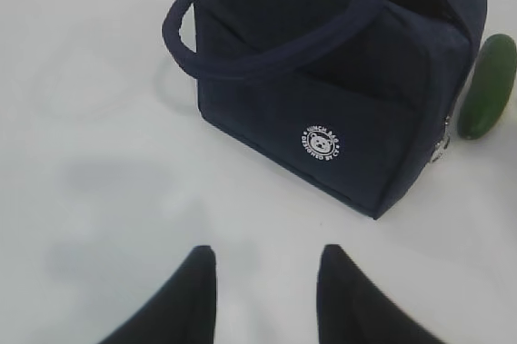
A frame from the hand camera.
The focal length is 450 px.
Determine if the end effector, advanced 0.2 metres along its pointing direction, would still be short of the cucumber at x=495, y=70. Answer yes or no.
yes
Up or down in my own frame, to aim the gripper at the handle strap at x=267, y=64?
Move up.
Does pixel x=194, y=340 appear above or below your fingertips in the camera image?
Pixel x=194, y=340 appears below the fingertips in the camera image.
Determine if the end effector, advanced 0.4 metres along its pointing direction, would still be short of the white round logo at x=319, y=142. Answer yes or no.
no
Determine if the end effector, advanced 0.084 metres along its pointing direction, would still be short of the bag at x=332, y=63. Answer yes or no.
yes
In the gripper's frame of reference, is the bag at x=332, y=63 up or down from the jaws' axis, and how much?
Shift 25 millimetres up.
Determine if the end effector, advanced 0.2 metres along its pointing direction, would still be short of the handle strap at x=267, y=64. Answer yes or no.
no
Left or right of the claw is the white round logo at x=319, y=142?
Right.
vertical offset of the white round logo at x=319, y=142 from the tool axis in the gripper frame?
Shift 43 millimetres down.
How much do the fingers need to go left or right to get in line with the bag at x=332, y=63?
I'd say 47 millimetres to the right.
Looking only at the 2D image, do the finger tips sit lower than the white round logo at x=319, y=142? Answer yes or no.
Yes.
